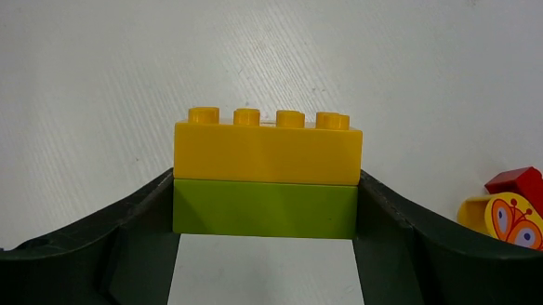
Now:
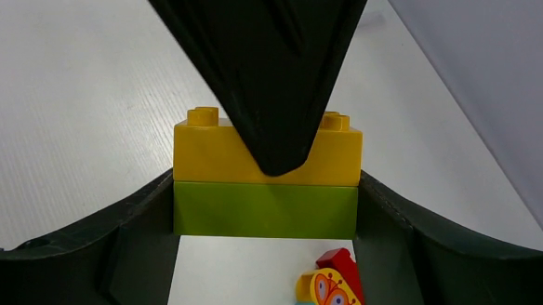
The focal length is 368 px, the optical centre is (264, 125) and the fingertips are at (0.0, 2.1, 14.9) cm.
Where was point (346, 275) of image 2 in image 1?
[537, 204]
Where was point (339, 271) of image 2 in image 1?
[527, 197]
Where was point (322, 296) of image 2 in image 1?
[502, 228]
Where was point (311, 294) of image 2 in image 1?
[486, 224]
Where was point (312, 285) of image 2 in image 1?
[488, 214]
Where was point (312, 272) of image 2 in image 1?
[485, 198]
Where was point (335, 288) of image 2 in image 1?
[521, 219]
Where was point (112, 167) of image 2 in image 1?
[222, 64]
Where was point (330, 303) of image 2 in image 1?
[515, 239]
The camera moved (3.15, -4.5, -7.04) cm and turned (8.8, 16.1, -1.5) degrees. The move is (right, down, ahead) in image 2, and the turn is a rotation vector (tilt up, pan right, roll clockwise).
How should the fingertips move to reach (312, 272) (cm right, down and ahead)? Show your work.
Match in image 1: (485, 198)
Lens distortion: small
With the camera's turn undone = (485, 198) rotated by (-8.8, -16.1, 1.5) degrees = (365, 251)
Parallax in x = 365 - 312 = 53 px
Pixels from centre = 365 - 264 = 101 px
Depth = (focal length × move right - pixels from centre × move ahead) / parallax = (368 × 3.15 - 101 × (-7.04)) / 53 = (1159.2 - (-711.04)) / 53 = 1870.24 / 53 = 35.3 cm
Right of the camera ≈ 4.7 cm
Down from the camera ≈ 14.3 cm
From the fingertips = (right, down, depth) - fingertips = (4.7, 14.3, 35.3) - (0.0, 2.1, 14.9) = (4.7, 12.2, 20.4) cm
Between the fingers? no
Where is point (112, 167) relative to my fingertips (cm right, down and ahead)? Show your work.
Match in image 1: (222, 64)
Lens distortion: small
With the camera's turn undone = (222, 64) rotated by (-8.8, -16.1, 1.5) degrees = (113, 116)
Parallax in y = 116 - 167 = -51 px
Pixels from centre = 116 - 125 = -9 px
Depth = (focal length × move down - pixels from centre × move ahead) / parallax = (368 × (-4.5) - (-9) × (-7.04)) / (-51) = (-1656 - 63.36) / (-51) = -1719.36 / (-51) = 33.7 cm
Right of the camera ≈ -14.1 cm
Down from the camera ≈ 4.0 cm
From the fingertips = (right, down, depth) - fingertips = (-14.1, 4.0, 33.7) - (0.0, 2.1, 14.9) = (-14.1, 1.9, 18.8) cm
Between the fingers? no
